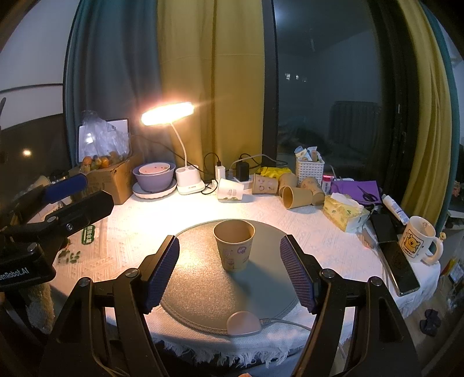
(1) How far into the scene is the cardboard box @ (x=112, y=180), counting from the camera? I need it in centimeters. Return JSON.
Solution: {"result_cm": 49.7}
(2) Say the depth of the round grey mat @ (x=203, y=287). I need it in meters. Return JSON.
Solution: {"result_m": 0.283}
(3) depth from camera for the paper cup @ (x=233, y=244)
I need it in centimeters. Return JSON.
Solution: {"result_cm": 27.7}
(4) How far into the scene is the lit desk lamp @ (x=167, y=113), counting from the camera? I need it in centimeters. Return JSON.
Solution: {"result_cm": 45.5}
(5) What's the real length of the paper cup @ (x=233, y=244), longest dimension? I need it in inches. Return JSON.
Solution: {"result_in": 3.8}
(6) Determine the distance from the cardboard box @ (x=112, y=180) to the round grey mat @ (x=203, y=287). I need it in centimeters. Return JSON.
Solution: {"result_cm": 45.1}
